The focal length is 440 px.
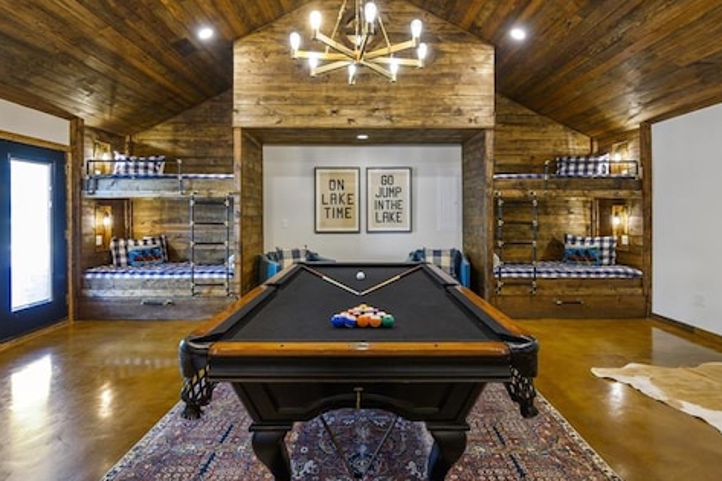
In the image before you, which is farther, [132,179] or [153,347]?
[132,179]

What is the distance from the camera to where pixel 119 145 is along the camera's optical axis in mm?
6702

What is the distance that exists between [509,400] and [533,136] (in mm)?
4948

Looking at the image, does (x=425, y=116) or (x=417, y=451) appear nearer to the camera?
(x=417, y=451)

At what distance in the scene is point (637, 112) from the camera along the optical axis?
18.5 feet

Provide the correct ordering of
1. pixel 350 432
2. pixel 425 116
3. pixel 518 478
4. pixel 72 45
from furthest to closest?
pixel 425 116
pixel 72 45
pixel 350 432
pixel 518 478

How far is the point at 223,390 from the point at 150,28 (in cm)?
360

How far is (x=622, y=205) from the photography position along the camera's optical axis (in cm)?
656

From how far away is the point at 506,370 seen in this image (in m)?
1.71

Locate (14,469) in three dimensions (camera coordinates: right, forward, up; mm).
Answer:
(-1904, 2494, -1250)

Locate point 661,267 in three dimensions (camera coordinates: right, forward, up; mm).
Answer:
(3857, 5677, -337)

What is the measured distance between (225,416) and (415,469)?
55.8 inches

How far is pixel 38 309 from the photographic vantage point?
5190 mm

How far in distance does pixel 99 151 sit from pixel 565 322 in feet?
22.3

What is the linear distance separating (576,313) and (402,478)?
4.39m

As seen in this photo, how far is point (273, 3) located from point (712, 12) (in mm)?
4142

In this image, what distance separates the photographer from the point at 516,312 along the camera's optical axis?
5911mm

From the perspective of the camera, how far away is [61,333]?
17.1ft

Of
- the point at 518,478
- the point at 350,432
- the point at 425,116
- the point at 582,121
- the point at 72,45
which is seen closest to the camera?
the point at 518,478

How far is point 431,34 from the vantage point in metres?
5.18

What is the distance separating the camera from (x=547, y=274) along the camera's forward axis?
19.3ft

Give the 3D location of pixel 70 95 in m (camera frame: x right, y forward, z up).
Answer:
(-3.38, 5.02, 1.70)

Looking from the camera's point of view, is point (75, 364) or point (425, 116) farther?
point (425, 116)
